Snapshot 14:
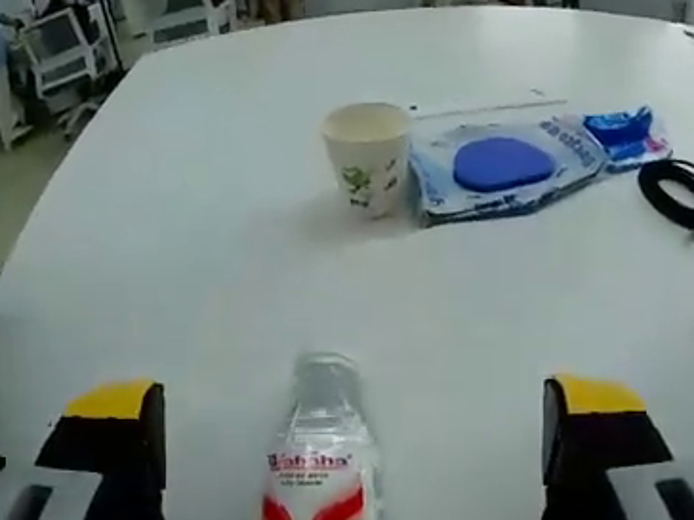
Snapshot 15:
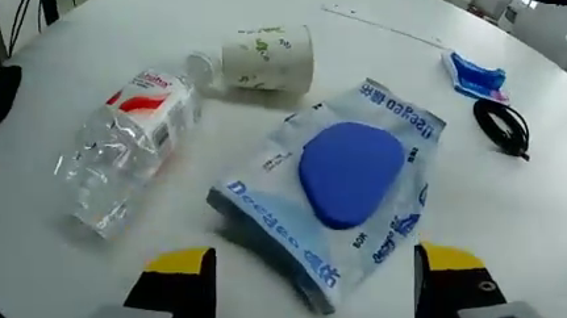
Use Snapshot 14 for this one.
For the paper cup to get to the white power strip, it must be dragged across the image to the right.
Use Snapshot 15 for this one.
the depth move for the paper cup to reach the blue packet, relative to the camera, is farther
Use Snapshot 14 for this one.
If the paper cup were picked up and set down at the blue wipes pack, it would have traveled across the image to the right.
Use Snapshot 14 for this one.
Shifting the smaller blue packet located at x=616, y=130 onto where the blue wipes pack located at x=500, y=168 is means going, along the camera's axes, 16.7 centimetres to the left, 5.3 centimetres down and 2.7 centimetres back.
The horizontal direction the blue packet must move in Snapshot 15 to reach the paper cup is left.
